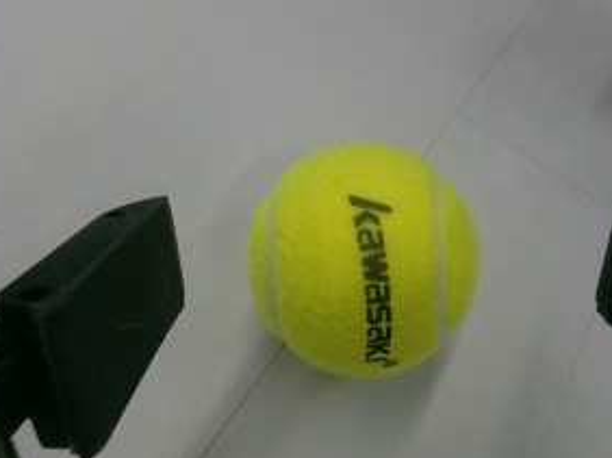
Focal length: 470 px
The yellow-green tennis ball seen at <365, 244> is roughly 5.9 centimetres across.
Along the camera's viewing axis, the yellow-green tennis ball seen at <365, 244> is 10.8 centimetres out.
